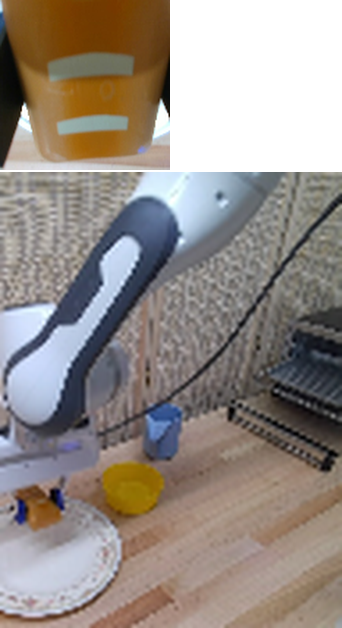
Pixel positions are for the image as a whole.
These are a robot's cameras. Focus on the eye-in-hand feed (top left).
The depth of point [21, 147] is 25.3 cm.
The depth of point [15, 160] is 26.8 cm.
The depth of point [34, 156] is 26.0 cm.
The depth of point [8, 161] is 27.1 cm.
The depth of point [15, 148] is 25.5 cm.
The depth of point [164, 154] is 24.1 cm.
